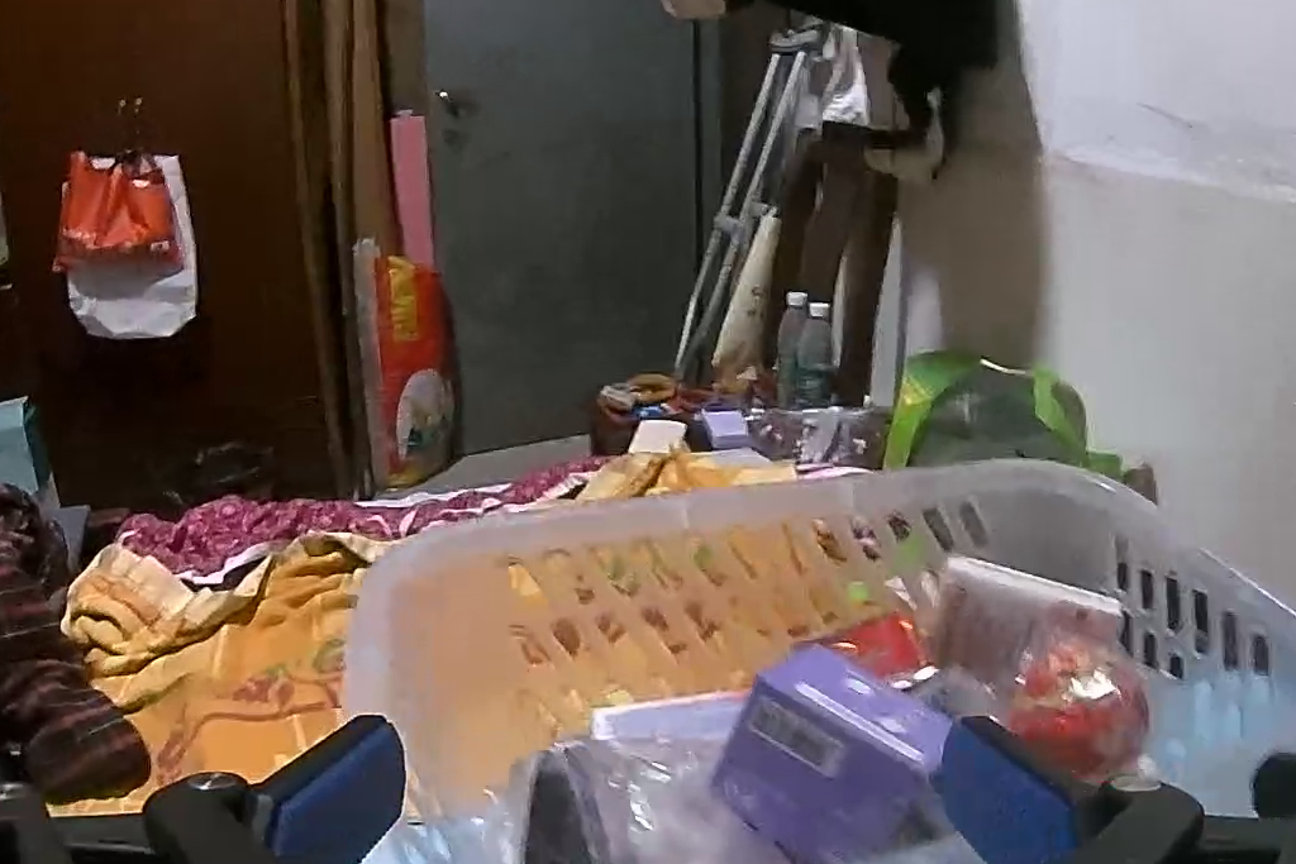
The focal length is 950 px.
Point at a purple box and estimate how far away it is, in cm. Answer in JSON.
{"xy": [829, 762], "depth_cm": 22.0}
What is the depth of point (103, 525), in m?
1.16
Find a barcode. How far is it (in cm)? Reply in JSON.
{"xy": [772, 721], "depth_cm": 22.8}
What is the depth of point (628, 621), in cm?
33.6
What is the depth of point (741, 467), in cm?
123.1
